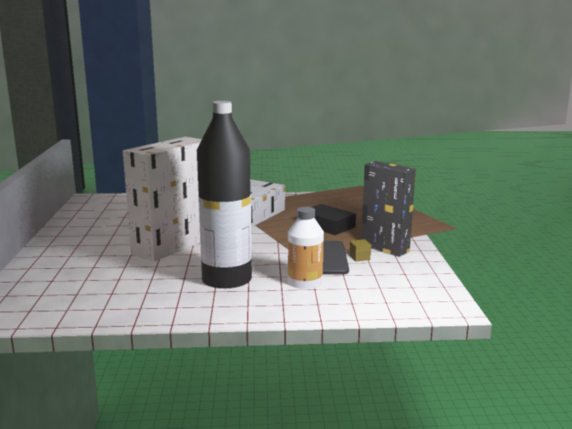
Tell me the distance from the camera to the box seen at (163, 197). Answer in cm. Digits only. 119
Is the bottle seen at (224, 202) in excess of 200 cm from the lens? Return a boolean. false
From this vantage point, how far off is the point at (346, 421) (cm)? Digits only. 180
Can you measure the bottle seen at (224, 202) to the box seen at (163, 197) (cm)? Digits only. 20
